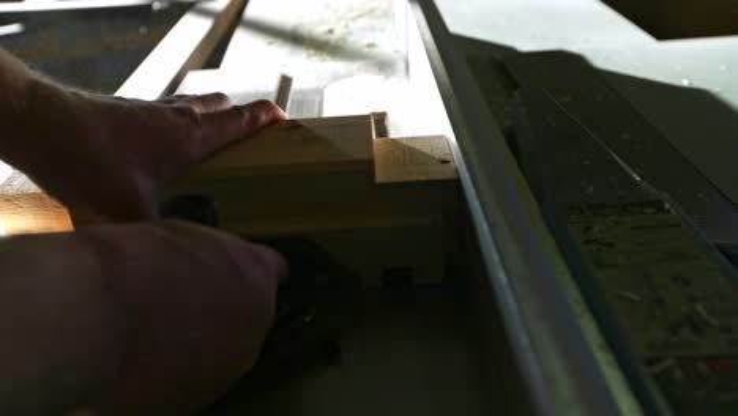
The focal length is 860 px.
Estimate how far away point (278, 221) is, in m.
0.682
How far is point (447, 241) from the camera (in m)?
0.689
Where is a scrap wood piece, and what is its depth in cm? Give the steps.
Pixel: (297, 148)
Opposite edges: (194, 172), (372, 137)
Apparent size = sqrt((372 - 194)^2 + (172 - 137)^2) = 181 px
Physical size ≈ 14.5 cm
Depth = focal length * physical size / apparent size = 860 * 14.5 / 181 = 68.9 cm
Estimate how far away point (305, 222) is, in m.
0.680
